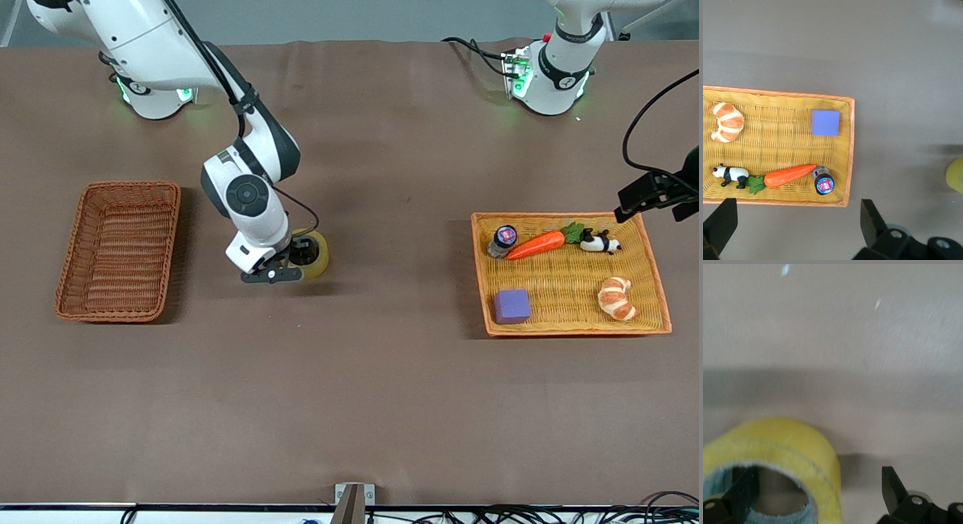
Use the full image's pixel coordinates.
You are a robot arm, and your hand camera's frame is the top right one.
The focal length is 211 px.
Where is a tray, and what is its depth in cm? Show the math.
Pixel: (851, 151)
Opposite edges: (767, 204), (770, 91)
Size in pixels = √((770 − 767)² + (204 − 91)²) = 113 px
Actual size ≈ 28.0 cm
Depth = focal length × actual size / size in pixels = 211 × 28.0 / 113 = 52.3 cm
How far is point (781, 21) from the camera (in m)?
0.530
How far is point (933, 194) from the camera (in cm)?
65.0
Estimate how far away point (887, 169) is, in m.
0.621
